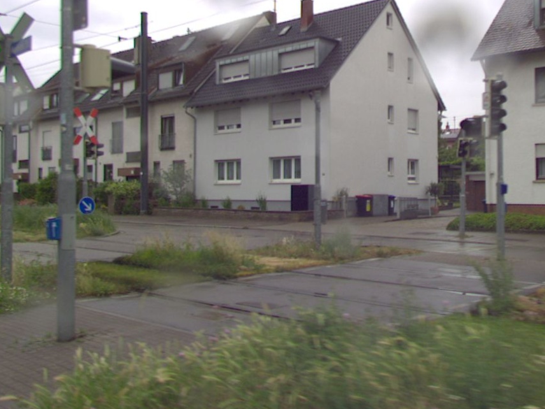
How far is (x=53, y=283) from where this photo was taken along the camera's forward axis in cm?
981

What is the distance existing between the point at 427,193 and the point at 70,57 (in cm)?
3141

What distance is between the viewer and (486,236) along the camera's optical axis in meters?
20.4

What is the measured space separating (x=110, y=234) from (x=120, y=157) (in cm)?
2229

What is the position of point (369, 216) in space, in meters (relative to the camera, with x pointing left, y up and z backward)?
(-4.83, -0.57, -31.21)

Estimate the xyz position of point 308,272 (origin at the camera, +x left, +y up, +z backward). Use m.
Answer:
(-0.69, -1.21, -11.77)

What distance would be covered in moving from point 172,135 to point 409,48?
15811 millimetres

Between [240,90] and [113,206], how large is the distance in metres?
10.3

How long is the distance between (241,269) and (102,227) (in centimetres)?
1261

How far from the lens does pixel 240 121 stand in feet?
114

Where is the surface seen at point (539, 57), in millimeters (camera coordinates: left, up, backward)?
(-9811, 5233, -22235)

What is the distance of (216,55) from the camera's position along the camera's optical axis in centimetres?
4040

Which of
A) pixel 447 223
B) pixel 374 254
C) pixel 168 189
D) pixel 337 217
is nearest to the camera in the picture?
pixel 374 254

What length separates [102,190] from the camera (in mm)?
42054

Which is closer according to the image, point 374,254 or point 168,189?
point 374,254

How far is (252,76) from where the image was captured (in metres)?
34.9

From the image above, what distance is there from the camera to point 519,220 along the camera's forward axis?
20.4m

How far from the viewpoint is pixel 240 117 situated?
114 ft

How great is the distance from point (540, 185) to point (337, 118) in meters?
10.9

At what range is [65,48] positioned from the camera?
6.20 meters

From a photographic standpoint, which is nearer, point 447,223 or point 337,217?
point 447,223

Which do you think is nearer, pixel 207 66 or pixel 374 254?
pixel 374 254

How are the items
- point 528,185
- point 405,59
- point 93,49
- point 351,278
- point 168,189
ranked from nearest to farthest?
1. point 93,49
2. point 351,278
3. point 528,185
4. point 405,59
5. point 168,189
